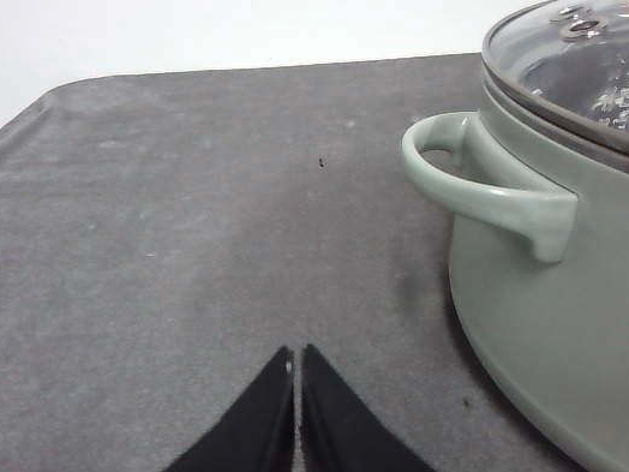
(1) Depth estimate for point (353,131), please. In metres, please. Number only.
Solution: 0.532
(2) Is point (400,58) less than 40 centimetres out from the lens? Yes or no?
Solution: No.
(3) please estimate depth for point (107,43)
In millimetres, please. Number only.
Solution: 704
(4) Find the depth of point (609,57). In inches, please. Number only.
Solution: 11.6
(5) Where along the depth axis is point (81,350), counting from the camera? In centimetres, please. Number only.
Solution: 30.5
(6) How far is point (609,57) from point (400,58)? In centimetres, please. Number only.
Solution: 44.3
